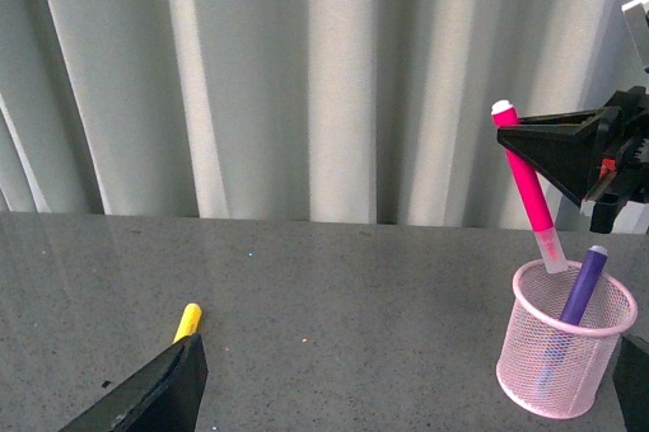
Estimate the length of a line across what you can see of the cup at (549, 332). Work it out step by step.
Physical size: about 7.6 cm
Endpoints: (512, 313), (607, 362)
Size in the image = sqrt((607 - 512)^2 + (362 - 313)^2) = 107 px
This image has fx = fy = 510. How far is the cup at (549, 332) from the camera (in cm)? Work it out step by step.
Depth = focal length * physical size / size in the image = 510 * 7.6 / 107 = 36.2 cm
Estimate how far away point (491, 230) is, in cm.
67.0
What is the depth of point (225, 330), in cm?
47.8
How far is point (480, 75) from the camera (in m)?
0.582
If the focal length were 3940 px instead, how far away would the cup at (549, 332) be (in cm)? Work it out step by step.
Depth = focal length * physical size / size in the image = 3940 * 7.6 / 107 = 279.9 cm
